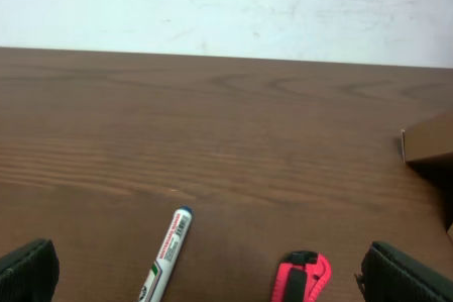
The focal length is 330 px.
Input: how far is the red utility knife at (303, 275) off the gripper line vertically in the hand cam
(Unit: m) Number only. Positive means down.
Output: 0.119
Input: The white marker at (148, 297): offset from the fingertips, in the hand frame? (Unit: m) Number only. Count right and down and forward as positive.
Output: (-0.038, 0.120, 0.082)
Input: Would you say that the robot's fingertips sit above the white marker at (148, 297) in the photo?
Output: yes
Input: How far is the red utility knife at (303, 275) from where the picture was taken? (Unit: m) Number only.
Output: 0.238
